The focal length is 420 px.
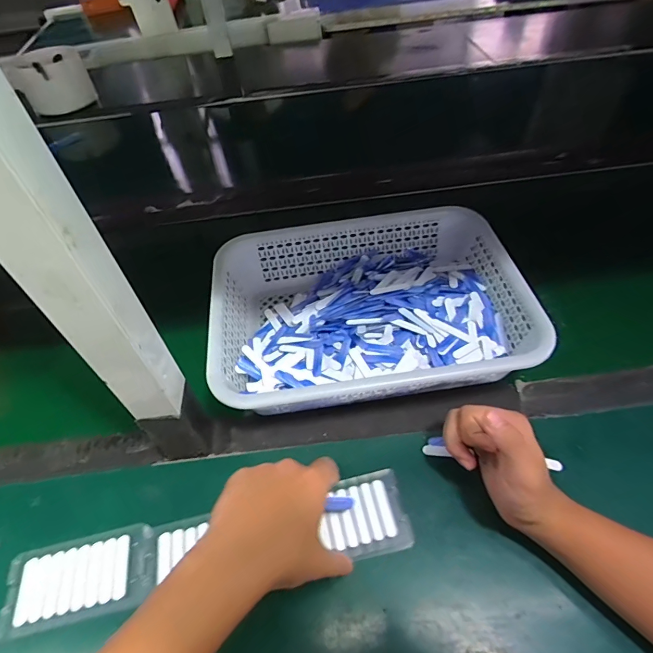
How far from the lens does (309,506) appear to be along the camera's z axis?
0.321 meters

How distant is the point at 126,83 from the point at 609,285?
1.628 meters

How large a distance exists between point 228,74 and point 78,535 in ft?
3.420

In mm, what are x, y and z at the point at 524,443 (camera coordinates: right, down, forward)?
(156, 93, 329)

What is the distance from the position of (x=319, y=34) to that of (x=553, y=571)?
5.235 ft

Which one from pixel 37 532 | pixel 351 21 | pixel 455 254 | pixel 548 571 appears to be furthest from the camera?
pixel 351 21

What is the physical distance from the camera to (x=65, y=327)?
0.929 feet

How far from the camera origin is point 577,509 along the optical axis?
0.346m

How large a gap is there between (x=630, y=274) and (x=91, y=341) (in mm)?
859

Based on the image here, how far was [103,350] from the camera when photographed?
0.305 metres

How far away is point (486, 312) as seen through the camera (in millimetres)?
527

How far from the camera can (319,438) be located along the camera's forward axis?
46.1 cm

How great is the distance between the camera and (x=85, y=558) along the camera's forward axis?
1.273 feet

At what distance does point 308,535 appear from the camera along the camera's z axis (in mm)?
311

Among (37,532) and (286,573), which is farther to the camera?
(37,532)

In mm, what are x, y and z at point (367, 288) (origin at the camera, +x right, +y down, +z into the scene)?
(55, -51, 563)

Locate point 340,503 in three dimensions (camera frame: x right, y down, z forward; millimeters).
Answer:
(13, 160, 377)

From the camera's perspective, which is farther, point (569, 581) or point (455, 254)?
point (455, 254)

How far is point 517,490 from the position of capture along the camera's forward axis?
0.319 m

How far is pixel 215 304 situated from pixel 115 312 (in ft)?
0.681

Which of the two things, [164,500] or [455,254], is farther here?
[455,254]

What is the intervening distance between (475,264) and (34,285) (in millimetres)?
494

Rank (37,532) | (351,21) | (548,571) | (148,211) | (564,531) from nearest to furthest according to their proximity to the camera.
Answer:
(564,531)
(548,571)
(37,532)
(148,211)
(351,21)
